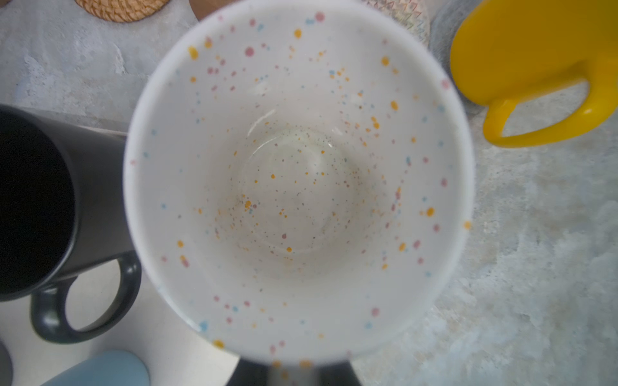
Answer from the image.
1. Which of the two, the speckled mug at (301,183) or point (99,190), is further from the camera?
the speckled mug at (301,183)
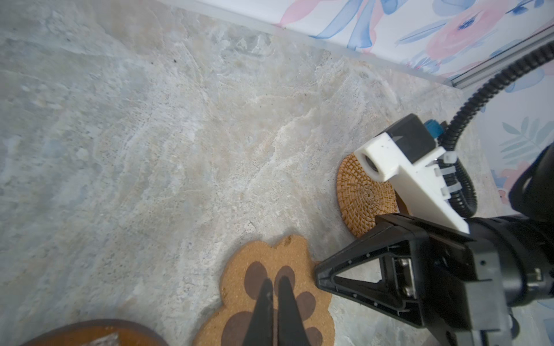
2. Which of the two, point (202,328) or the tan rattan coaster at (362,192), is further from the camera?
the tan rattan coaster at (362,192)
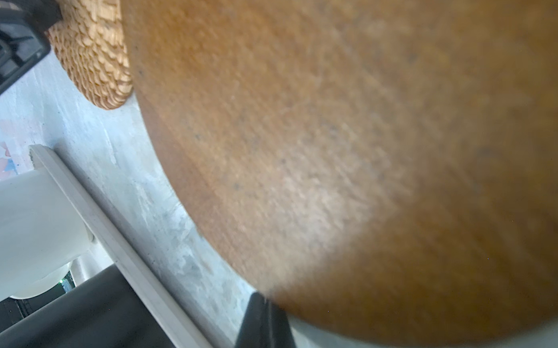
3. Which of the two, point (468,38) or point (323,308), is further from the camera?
point (323,308)
